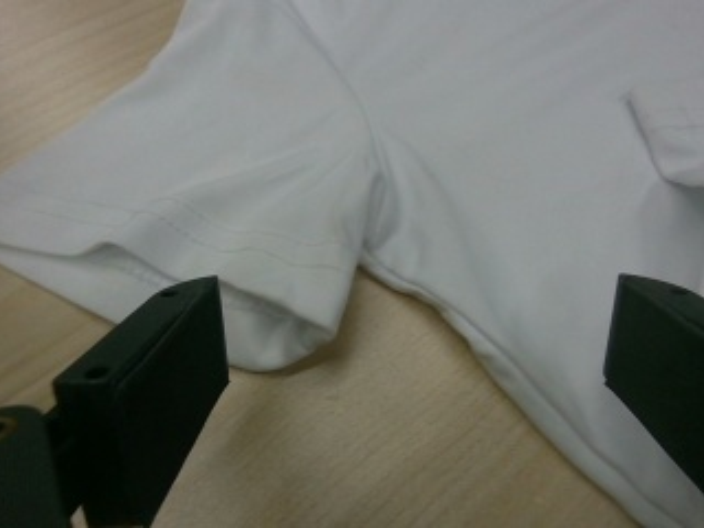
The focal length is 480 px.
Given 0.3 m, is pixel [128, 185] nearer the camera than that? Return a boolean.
true

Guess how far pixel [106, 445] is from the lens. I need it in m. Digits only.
0.063

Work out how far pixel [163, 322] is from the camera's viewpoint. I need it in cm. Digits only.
7.5

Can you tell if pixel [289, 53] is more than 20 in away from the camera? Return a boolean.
false

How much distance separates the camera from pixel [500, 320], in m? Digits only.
0.126

